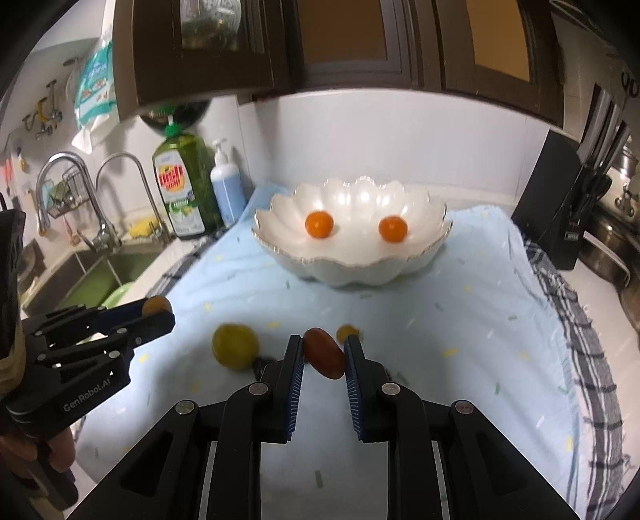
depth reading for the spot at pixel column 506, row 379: 17.4 centimeters
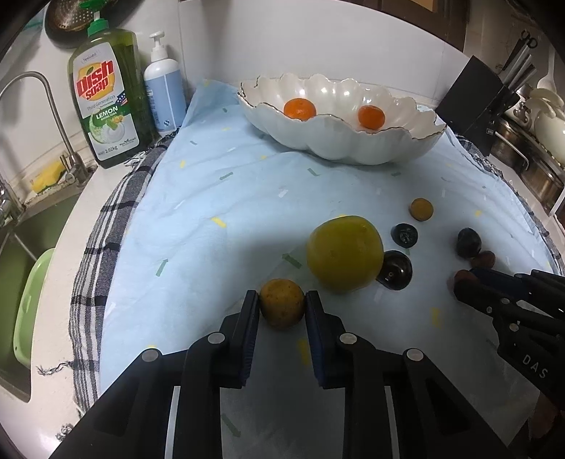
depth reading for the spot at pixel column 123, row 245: 15.4 centimeters
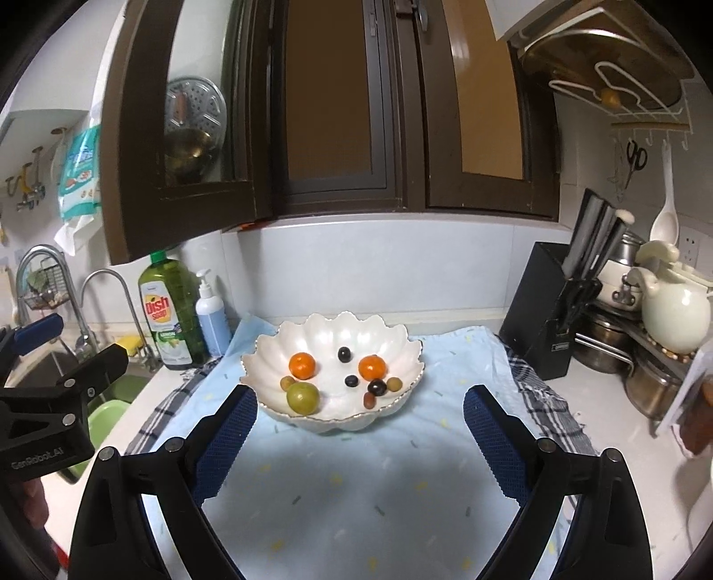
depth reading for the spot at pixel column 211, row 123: 36.9 centimeters
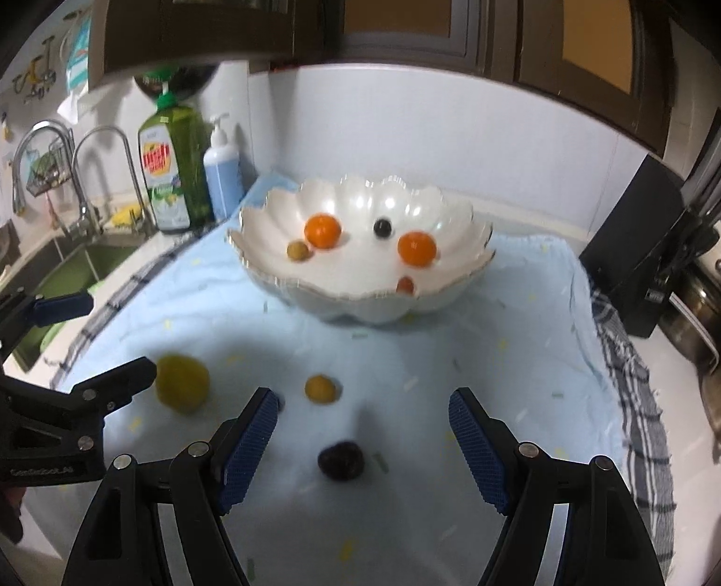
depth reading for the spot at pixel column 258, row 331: 25.4 centimeters
